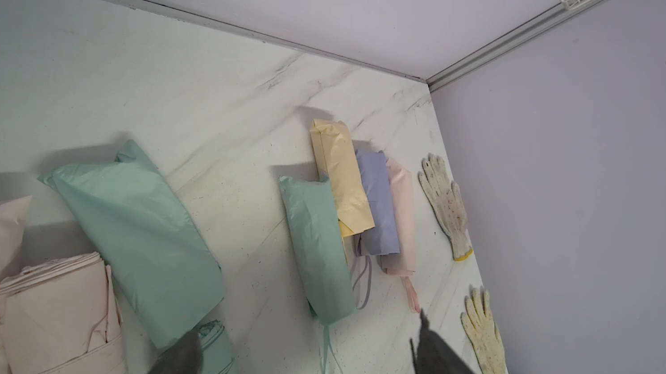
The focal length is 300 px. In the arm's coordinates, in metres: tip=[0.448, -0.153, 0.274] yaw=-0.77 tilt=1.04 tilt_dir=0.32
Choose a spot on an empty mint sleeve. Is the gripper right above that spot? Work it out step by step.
Empty mint sleeve: at (135, 239)
Where the gripper would land: (151, 325)
Error right in the image ≈ -0.027 m
Error up in the image ≈ 0.069 m
Image right, in the arm's axes = (cos(yaw), sin(yaw)) = (cos(-0.77), sin(-0.77)) = (0.718, -0.696)
Image up, in the arm's axes = (-sin(yaw), cos(yaw)) = (0.696, 0.718)
Move = error right * image right + error up * image up = -0.027 * (0.718, -0.696) + 0.069 * (0.696, 0.718) = (0.029, 0.068) m
Goal = tip + move = (0.448, -0.153) + (0.029, 0.068) = (0.477, -0.085) m
Length of the move = sqrt(0.029^2 + 0.068^2) = 0.074 m
Lined up (within 0.02 m)? 0.074 >= 0.02, so no
